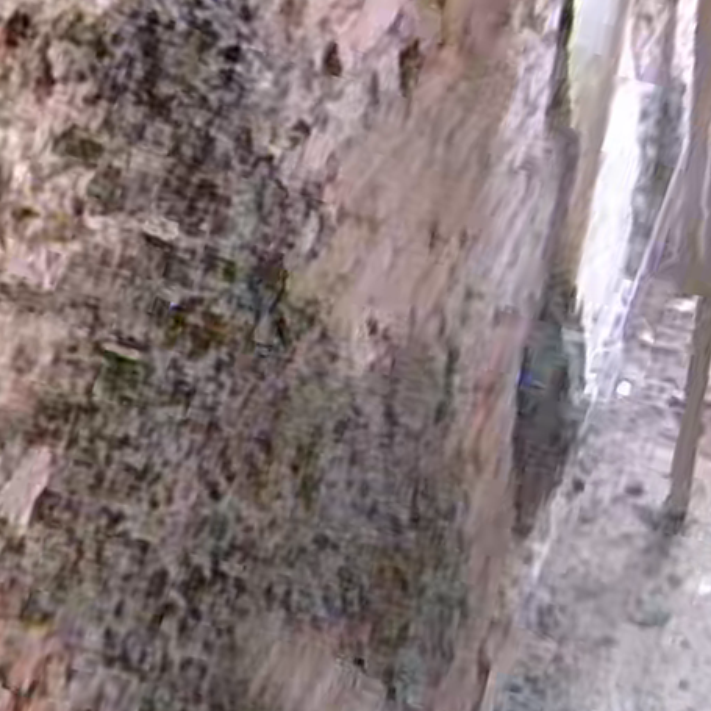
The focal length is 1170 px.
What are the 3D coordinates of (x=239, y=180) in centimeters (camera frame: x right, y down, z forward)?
(-7.5, -11.7, 78.0)

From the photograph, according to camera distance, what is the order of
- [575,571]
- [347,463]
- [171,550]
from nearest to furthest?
1. [171,550]
2. [347,463]
3. [575,571]

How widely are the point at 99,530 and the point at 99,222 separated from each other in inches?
7.48

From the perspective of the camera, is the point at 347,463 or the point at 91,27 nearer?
the point at 91,27

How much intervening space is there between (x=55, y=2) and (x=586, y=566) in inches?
62.93

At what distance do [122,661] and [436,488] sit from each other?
2.117ft

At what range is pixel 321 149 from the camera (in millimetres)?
930

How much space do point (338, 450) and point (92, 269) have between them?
1.464 feet

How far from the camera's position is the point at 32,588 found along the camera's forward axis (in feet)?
2.25

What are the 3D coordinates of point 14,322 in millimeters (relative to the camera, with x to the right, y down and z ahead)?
(-171, -18, 615)

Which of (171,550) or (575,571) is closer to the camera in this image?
(171,550)

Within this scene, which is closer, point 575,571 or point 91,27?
point 91,27

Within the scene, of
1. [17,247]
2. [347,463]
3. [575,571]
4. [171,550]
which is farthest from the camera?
[575,571]

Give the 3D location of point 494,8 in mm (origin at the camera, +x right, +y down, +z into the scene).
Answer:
(158, -395, 1302)

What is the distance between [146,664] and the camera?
0.81m

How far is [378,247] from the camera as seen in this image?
3.611 feet

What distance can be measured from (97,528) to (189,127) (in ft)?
0.81

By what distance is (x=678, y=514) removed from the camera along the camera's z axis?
2032mm

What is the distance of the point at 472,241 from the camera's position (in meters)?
1.42

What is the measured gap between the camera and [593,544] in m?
2.02

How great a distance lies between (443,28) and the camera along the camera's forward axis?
3.781ft

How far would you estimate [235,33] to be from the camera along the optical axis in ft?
2.45

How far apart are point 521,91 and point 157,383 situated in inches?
34.26
